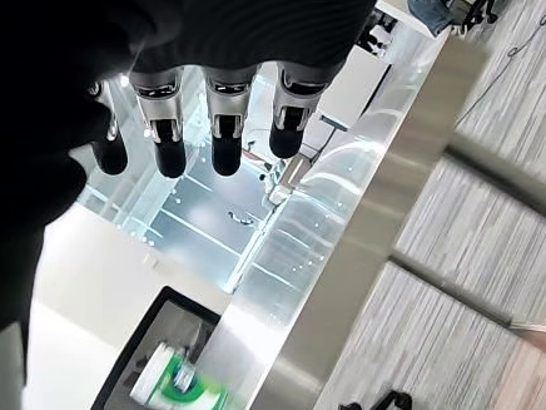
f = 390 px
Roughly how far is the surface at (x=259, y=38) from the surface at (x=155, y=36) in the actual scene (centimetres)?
2.9 cm
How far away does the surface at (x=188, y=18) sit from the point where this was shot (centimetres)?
7.5 cm
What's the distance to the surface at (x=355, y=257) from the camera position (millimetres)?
345 mm
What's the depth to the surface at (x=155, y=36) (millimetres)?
62 mm
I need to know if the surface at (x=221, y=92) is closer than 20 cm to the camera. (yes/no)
yes
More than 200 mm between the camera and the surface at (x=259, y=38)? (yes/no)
no
